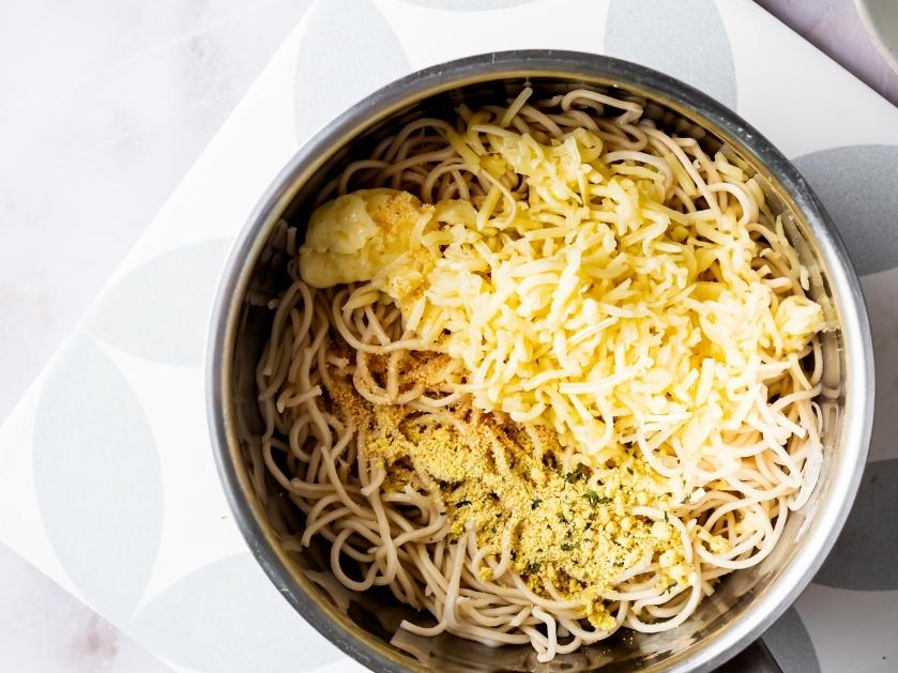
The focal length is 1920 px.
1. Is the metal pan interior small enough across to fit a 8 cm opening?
Nope.
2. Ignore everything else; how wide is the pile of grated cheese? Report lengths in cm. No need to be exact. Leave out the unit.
8
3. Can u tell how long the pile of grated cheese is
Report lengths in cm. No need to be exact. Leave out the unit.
12
